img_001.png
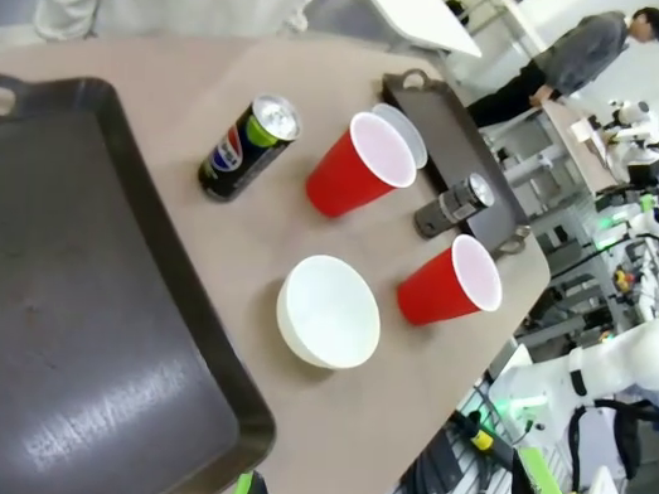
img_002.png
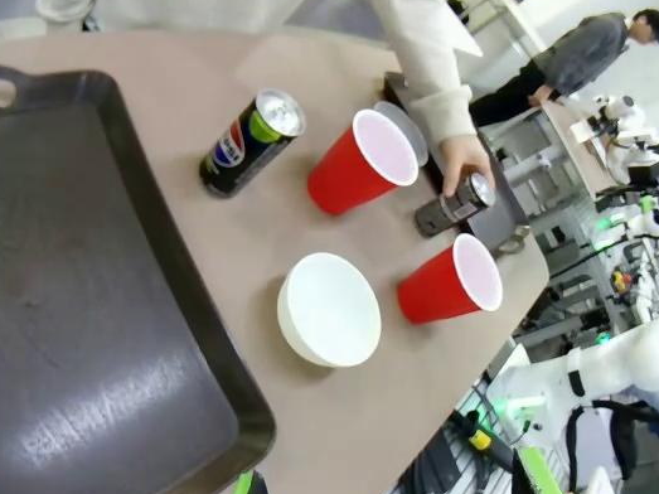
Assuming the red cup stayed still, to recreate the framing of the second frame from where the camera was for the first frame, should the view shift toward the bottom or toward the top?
toward the bottom
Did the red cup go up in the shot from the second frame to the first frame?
no
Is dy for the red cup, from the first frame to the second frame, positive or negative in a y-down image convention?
negative
